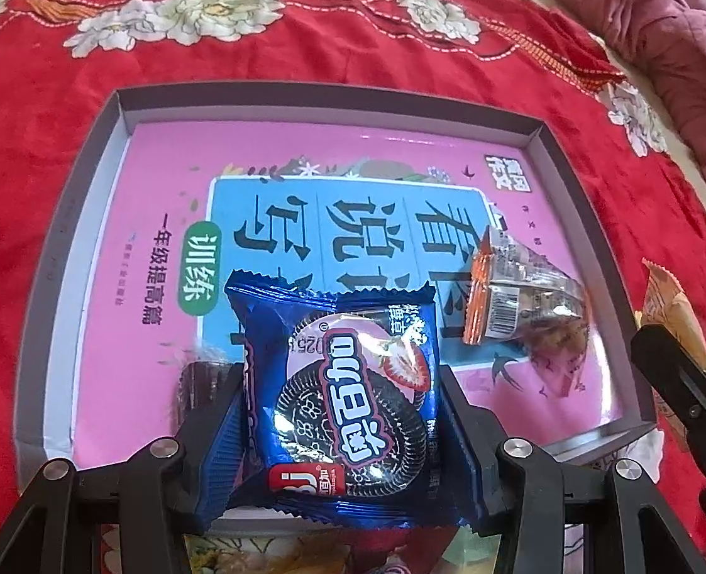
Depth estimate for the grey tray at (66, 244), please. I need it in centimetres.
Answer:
15.0
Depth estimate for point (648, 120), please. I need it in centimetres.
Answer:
35.3
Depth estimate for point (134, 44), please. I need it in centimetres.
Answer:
23.7
